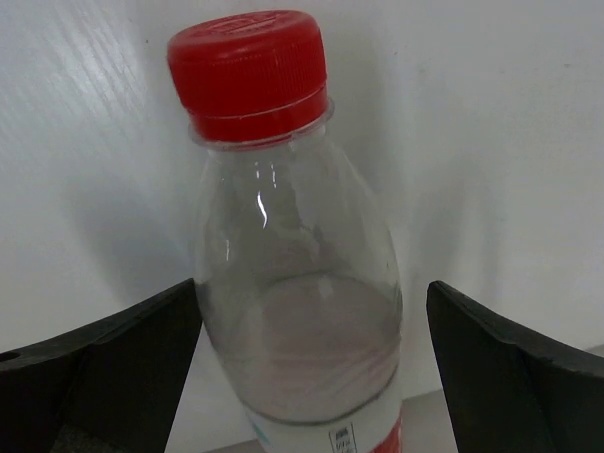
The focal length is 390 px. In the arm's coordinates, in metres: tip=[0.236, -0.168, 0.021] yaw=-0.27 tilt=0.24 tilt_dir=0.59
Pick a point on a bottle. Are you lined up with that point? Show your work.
Bottle: pixel (301, 297)
Going straight down, the gripper lands at: (313, 287)
Offset right in the picture ≈ -0.007 m
Offset up in the picture ≈ 0.027 m (measured parallel to the ground, though from here the point appears below the landing spot)
Picture right, in the arm's axes = (cos(yaw), sin(yaw)) = (cos(-0.27), sin(-0.27)) = (0.964, -0.267)
Picture up, in the arm's axes = (-sin(yaw), cos(yaw)) = (0.267, 0.964)
Move = offset right · picture right + offset up · picture up = -0.007 · (0.964, -0.267) + 0.027 · (0.267, 0.964) = (0.000, 0.028) m
Goal = tip + move = (0.236, -0.168) + (0.000, 0.028) = (0.236, -0.140) m
Length of the move = √(0.000² + 0.028²) = 0.028 m
Lined up (within 0.02 m)? 0.028 ≥ 0.02, so no
